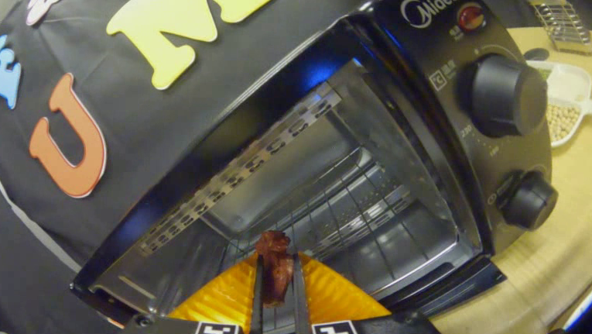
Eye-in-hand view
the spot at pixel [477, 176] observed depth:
89 mm
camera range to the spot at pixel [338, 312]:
83 mm
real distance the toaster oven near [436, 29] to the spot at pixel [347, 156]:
274 mm
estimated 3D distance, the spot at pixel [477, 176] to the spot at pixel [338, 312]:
88 mm
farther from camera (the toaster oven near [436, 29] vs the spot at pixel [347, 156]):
the spot at pixel [347, 156]
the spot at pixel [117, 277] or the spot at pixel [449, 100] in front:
the spot at pixel [449, 100]
